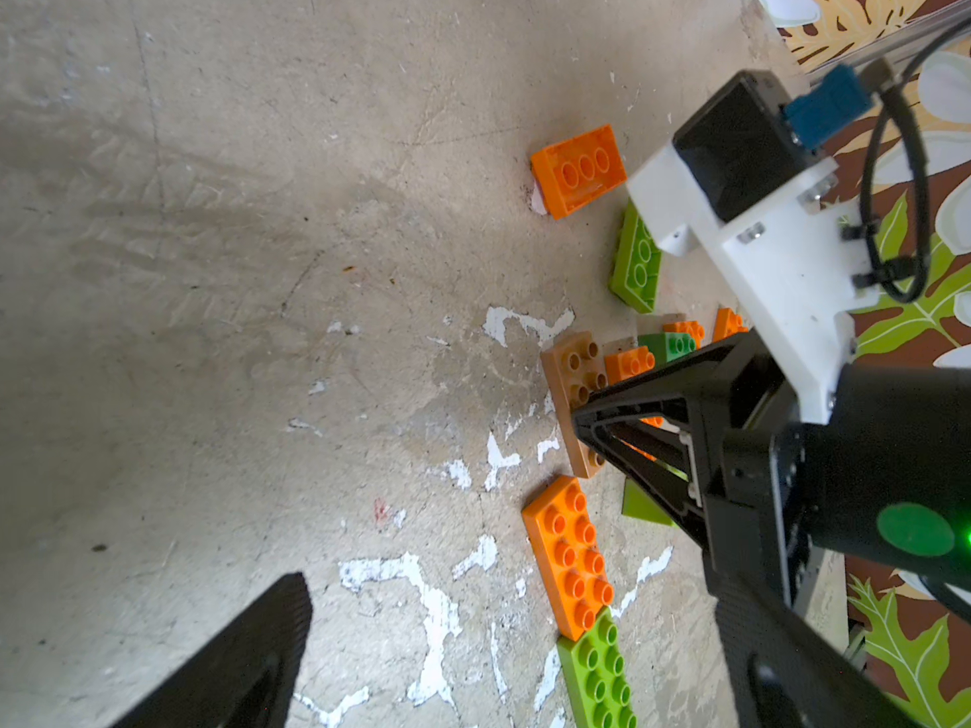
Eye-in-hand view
From one end to the other, the orange brick at (558,526) is roughly 6.7 centimeters.
The orange brick at (558,526) is at a depth of 20.5 centimeters.
